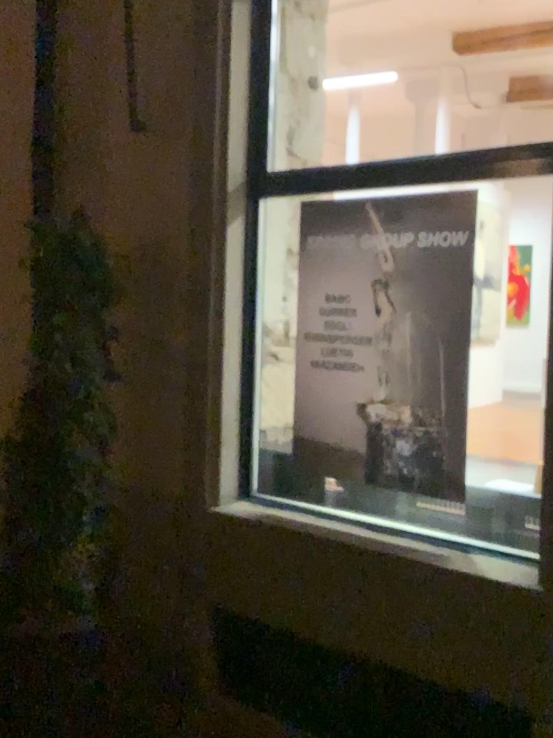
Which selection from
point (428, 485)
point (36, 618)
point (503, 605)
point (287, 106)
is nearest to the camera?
point (503, 605)

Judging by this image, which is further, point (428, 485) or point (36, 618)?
point (36, 618)

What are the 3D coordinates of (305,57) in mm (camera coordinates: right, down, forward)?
(134, -1448, 4376)

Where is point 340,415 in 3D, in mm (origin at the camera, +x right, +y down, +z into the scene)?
(259, 186, 3831)

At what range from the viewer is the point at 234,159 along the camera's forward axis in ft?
12.9

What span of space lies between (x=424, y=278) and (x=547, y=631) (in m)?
1.29

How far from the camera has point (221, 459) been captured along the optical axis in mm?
4043

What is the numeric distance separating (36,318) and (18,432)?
1.62 feet

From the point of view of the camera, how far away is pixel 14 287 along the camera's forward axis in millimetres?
4890

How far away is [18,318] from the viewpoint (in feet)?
15.9

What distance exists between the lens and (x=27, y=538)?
3.96 m

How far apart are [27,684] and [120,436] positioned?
42.9 inches

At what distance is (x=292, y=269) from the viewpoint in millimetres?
4347

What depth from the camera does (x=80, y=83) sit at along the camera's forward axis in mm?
4580

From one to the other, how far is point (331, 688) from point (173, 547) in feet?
3.00

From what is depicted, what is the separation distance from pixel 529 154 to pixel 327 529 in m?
1.55

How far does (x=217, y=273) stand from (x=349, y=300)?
590 mm

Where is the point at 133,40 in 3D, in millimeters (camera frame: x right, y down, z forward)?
(-647, -1486, 4254)

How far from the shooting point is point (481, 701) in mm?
3284

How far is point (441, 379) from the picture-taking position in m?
3.46

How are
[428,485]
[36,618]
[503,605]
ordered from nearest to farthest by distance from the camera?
[503,605], [428,485], [36,618]

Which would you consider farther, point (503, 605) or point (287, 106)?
point (287, 106)
